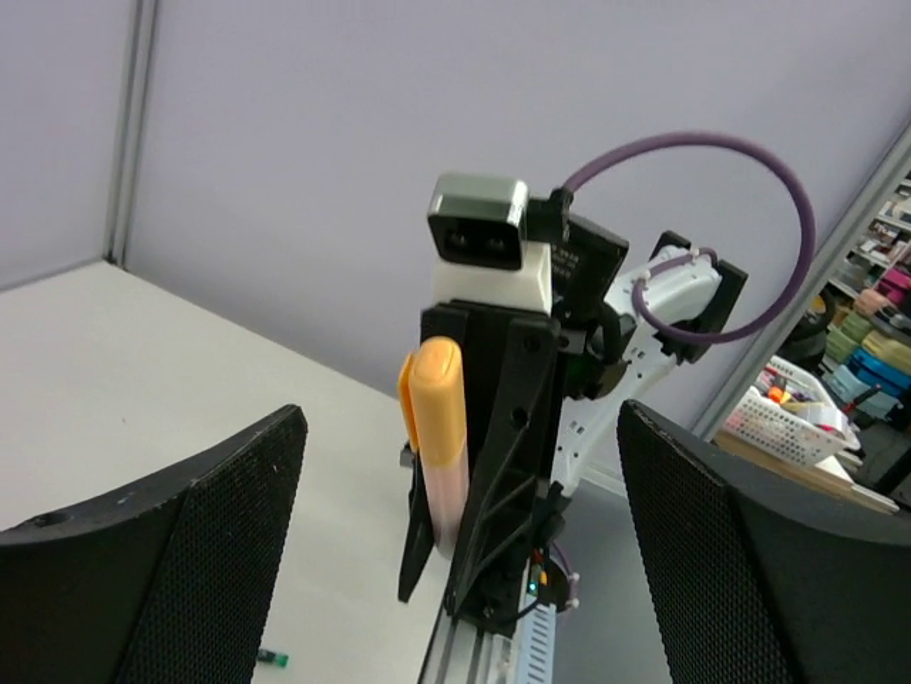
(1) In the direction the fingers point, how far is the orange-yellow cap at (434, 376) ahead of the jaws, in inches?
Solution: 0.8
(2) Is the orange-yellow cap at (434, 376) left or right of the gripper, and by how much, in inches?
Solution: 0.3 to the left
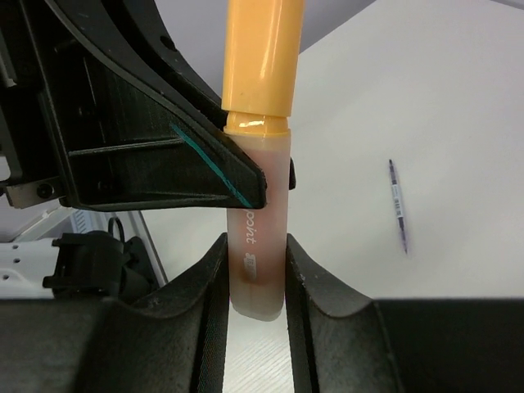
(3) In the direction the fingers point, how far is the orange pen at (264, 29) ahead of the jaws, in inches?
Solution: 0.6
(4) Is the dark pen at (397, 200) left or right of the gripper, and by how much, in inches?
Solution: 7.1 to the right
